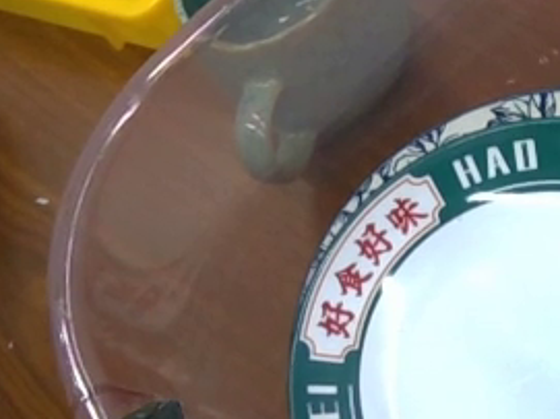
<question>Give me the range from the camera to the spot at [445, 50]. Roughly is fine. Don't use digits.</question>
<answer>forty-three centimetres</answer>
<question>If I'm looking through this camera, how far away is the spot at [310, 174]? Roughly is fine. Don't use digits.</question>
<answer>forty-four centimetres</answer>
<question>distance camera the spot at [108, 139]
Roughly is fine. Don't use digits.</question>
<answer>twenty-eight centimetres</answer>
